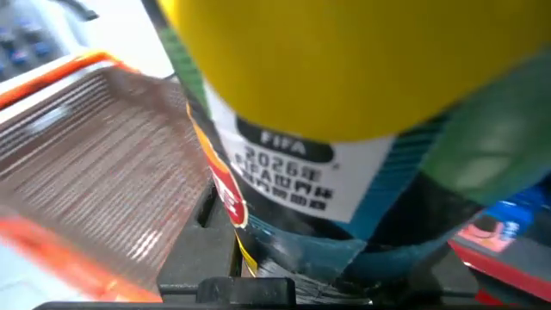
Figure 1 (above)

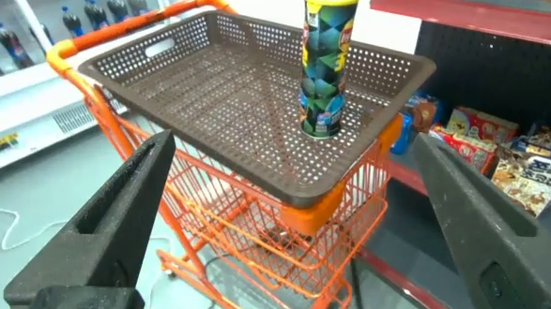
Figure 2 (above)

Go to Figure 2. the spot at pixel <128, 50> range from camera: 24.5 inches
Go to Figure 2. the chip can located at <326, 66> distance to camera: 15.6 inches
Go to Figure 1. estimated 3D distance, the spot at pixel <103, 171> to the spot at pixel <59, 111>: 6.8 inches
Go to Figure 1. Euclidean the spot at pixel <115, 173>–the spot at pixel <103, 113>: 6.5 inches
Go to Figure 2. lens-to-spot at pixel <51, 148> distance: 65.4 inches
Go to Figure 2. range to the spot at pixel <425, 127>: 35.0 inches
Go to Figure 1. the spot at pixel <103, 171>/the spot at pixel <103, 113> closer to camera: the spot at pixel <103, 171>
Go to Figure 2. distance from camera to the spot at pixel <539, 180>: 24.8 inches
